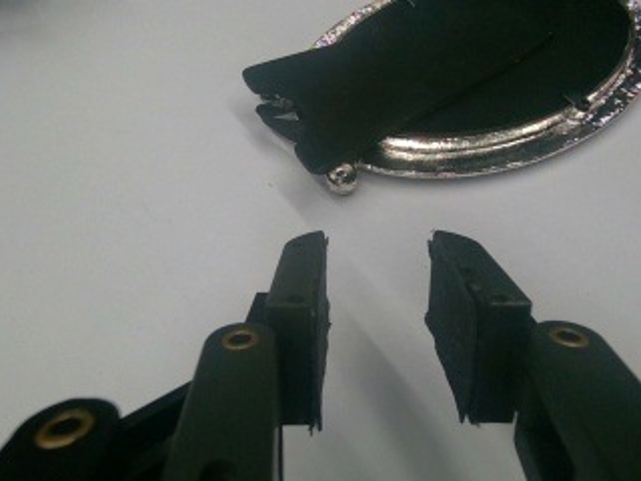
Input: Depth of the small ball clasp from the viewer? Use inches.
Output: About 6.3 in.
